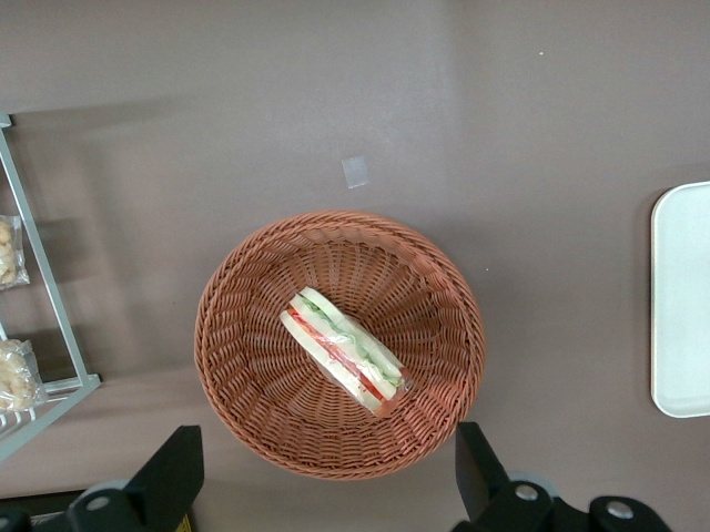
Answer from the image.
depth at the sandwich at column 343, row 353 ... 39.8 centimetres
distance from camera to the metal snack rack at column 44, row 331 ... 50.6 centimetres
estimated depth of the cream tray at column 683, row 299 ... 46.7 centimetres
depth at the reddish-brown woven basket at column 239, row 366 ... 48.3 centimetres
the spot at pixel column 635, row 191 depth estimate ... 44.9 centimetres
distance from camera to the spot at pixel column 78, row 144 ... 46.2 centimetres
